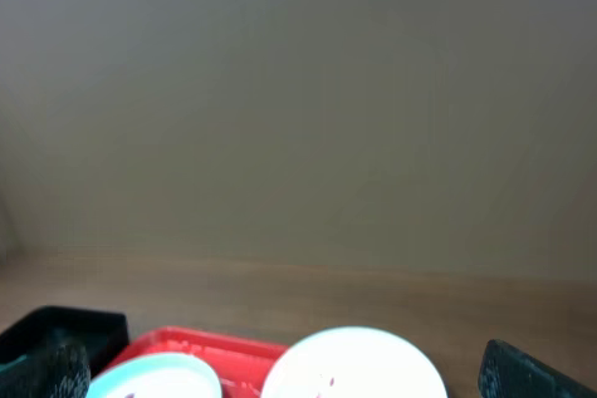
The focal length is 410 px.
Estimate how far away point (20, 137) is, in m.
0.845
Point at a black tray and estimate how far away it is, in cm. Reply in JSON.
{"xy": [52, 324], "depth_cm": 63.5}
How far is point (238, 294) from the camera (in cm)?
66.8
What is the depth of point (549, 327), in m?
0.500
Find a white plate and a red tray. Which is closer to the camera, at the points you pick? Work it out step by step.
White plate: pixel (353, 372), depth: about 45.5 cm
Red tray: pixel (241, 358), depth: about 52.2 cm
Depths: 45.5 < 52.2
Closer to the camera: white plate
